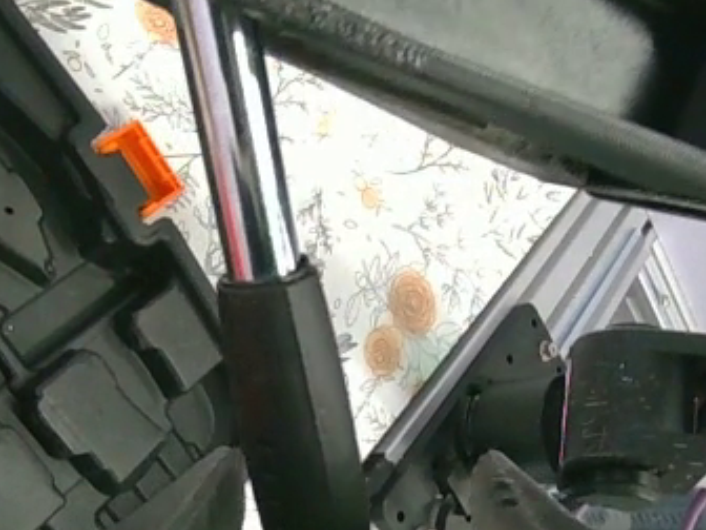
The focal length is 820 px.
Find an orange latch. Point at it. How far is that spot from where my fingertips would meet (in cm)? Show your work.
Where the fingertips would meet: at (354, 465), depth ≈ 14.9 cm
Orange latch: at (143, 167), depth ≈ 35.4 cm
Forward = object depth - fingertip depth = 35.4 - 14.9 = 20.5 cm
Right of the fingertips ≈ -9.6 cm
Down from the fingertips ≈ -10.3 cm
Total distance = √(forward² + right² + down²) = √(20.5² + (-9.6)² + (-10.3)²) = 24.9 cm
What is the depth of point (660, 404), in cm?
38.5
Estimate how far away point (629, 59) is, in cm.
10.6
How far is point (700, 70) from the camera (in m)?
0.111
